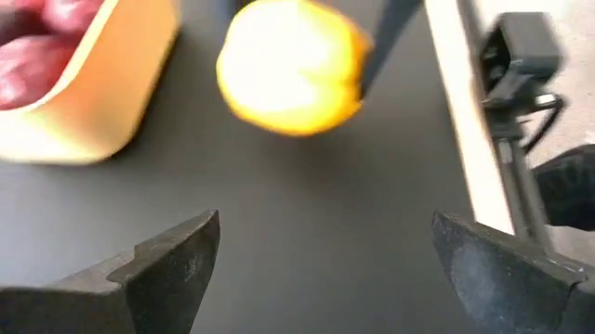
Estimate how far the yellow fruit at <296, 47> sits to the left or right of the gripper tips. Use centimetres. Tell me briefly. -> 1.2 centimetres left.
How far away from the fingertips is the dark red fruit at <35, 56> in centimetres? Tell me briefly. -> Estimated at 21.2 centimetres.
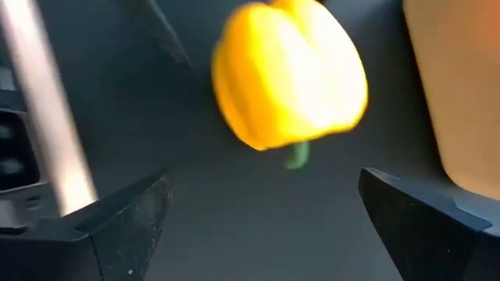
Estimate how far the yellow bell pepper sits to the left or right of the gripper tips. Use centimetres. Tell me briefly. -> 0.7 centimetres right.
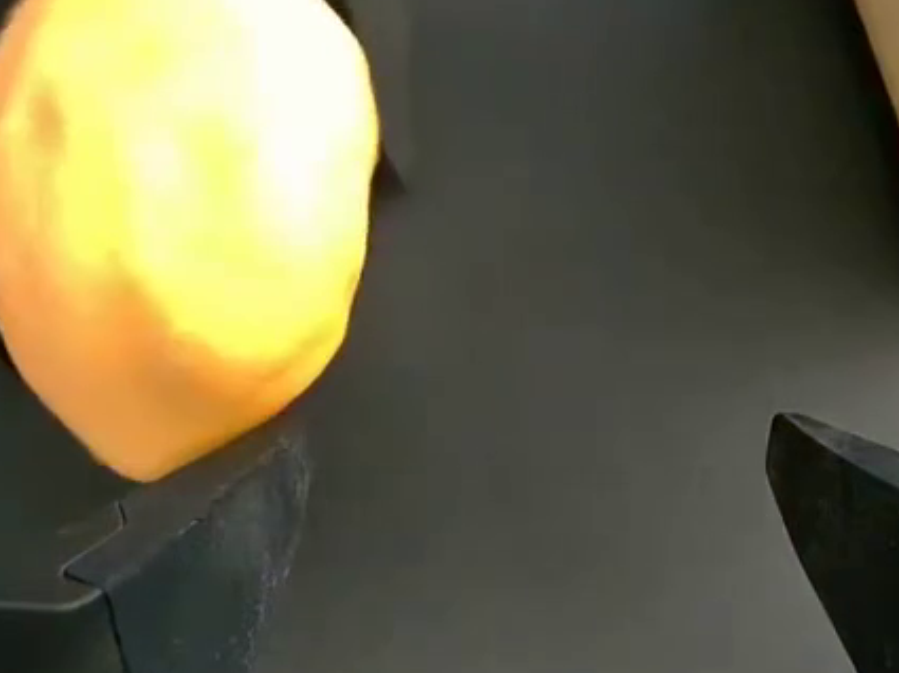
Estimate how far the yellow fruit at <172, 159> sits to the left or right of the gripper tips. Use centimetres. Tell me briefly. -> 5.2 centimetres left.
